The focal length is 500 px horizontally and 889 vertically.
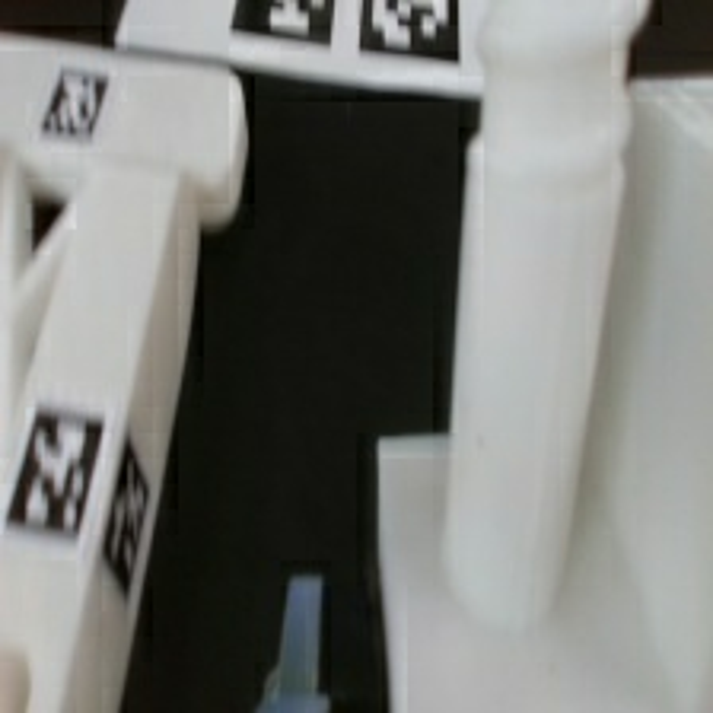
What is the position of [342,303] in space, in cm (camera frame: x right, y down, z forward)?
(-0.7, -1.0, 19.1)

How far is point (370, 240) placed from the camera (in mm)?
201

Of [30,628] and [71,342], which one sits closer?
[30,628]

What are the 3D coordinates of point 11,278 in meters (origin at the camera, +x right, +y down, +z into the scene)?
(-0.114, -0.013, 0.164)

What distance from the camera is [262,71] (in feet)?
0.760

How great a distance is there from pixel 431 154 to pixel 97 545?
0.152 meters

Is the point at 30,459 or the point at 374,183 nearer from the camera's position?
the point at 30,459

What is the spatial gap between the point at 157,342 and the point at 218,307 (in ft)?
0.115

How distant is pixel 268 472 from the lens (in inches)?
6.63

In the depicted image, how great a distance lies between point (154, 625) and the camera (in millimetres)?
152

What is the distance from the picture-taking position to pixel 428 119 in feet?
0.736

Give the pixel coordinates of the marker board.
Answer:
(351, 23)

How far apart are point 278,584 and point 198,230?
80 mm

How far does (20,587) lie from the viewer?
0.405 feet

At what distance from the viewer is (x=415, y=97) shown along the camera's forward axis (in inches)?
9.01

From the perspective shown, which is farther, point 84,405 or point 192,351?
point 192,351

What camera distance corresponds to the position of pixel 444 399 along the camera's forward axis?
7.05 inches

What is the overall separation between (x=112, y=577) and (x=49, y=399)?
33 mm

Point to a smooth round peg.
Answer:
(542, 288)
